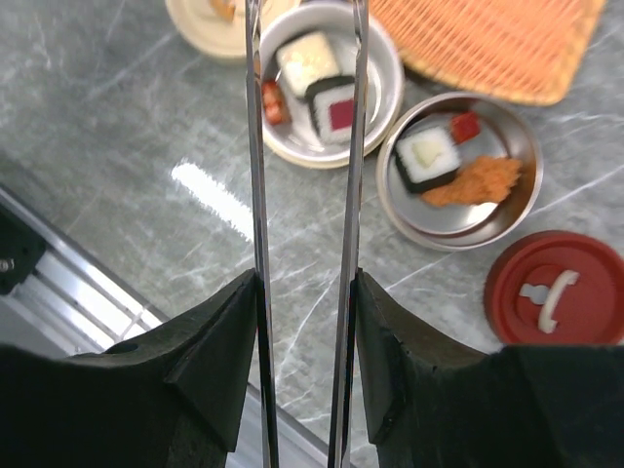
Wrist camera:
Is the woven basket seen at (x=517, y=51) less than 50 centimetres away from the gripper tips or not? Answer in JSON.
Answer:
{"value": true}
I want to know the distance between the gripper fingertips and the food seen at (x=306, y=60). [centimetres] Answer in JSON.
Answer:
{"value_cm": 20}
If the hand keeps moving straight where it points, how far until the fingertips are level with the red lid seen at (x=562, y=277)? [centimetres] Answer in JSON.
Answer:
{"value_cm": 8}
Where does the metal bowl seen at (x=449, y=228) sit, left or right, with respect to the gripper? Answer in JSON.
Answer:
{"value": "right"}
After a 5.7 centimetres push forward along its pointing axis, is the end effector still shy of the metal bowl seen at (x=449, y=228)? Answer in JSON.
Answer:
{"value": true}
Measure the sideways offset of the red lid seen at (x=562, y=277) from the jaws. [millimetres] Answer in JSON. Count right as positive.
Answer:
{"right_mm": 194}
